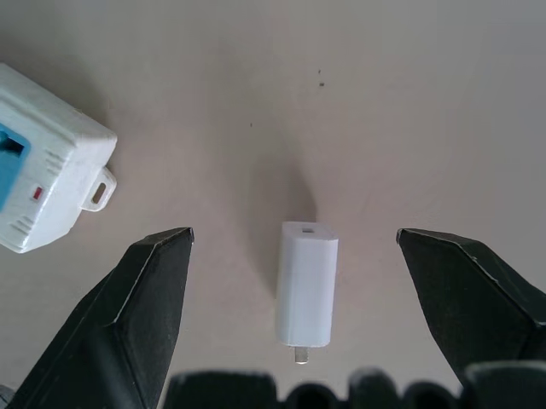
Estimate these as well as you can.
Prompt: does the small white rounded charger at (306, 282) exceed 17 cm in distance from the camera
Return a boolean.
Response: False

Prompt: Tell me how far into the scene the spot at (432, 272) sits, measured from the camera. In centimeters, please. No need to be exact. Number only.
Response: 9

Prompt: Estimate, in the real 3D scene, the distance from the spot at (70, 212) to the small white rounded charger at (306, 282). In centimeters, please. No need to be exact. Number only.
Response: 11

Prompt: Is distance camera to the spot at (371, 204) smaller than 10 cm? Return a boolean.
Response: False

